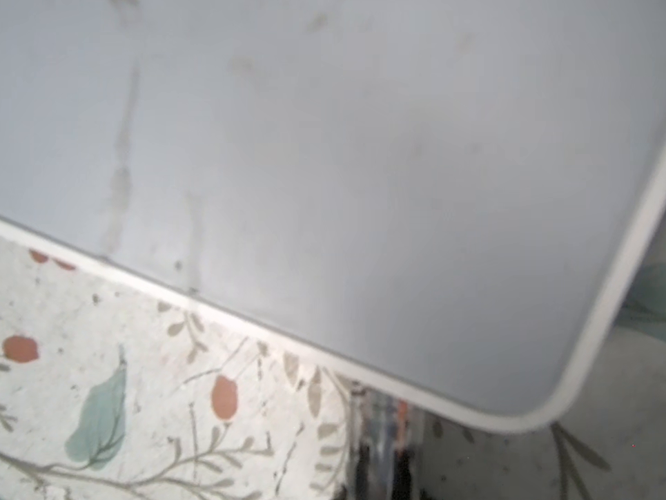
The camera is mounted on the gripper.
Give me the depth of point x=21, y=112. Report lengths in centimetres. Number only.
7.3
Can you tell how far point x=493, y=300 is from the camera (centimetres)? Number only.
5.8
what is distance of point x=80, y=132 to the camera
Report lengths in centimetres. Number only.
7.1
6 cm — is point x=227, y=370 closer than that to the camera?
No.
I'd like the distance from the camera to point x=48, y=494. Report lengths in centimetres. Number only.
12.1
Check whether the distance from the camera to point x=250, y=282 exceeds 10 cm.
No.
